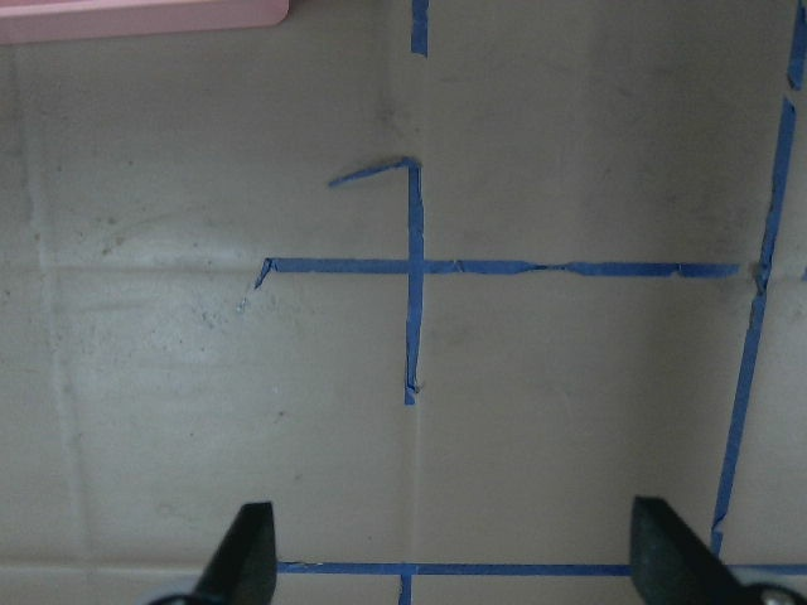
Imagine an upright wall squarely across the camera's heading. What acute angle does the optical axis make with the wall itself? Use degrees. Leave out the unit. 14
